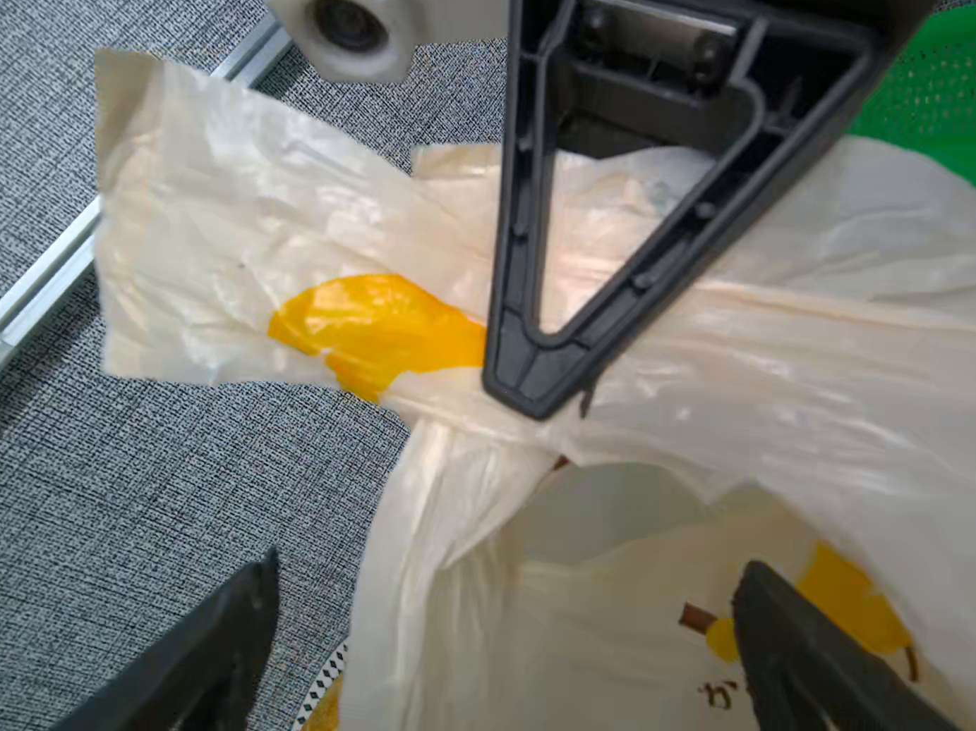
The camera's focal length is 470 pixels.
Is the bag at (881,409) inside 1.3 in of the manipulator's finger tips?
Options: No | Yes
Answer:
No
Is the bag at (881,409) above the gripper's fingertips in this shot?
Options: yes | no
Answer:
yes
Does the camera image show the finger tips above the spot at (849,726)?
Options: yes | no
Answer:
yes
